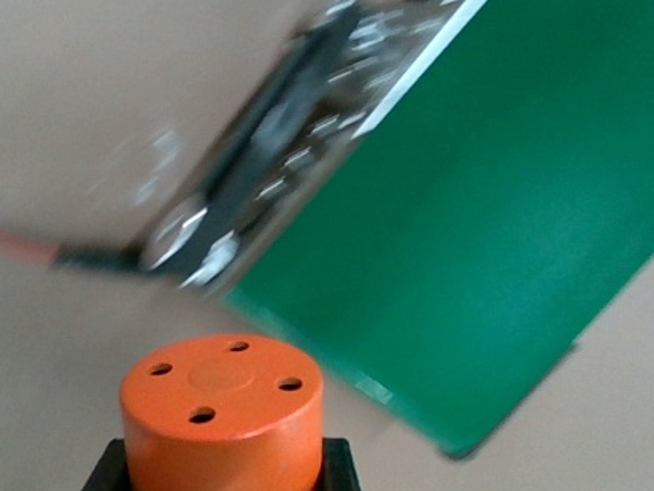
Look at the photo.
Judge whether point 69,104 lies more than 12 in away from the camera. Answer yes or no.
No
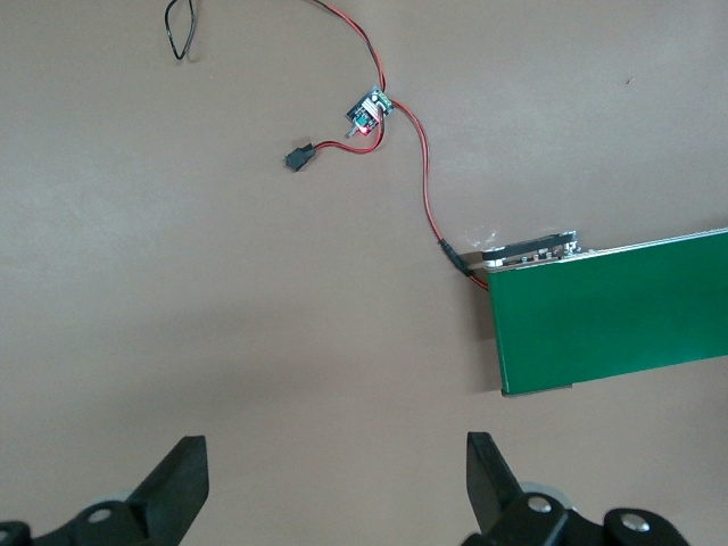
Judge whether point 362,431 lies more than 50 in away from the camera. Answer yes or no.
No
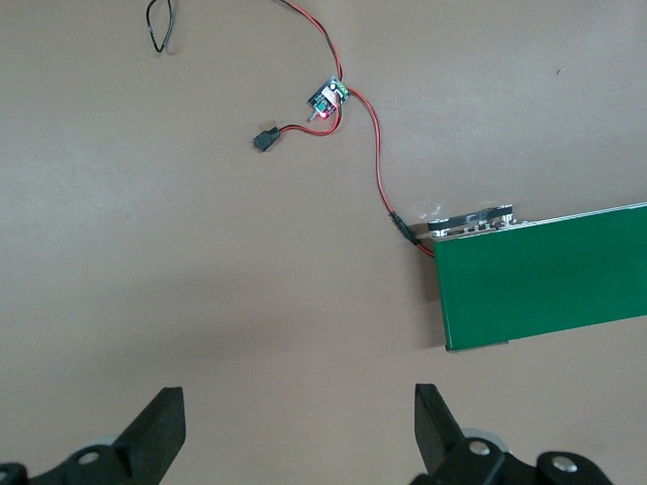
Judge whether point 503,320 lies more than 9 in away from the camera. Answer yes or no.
Yes
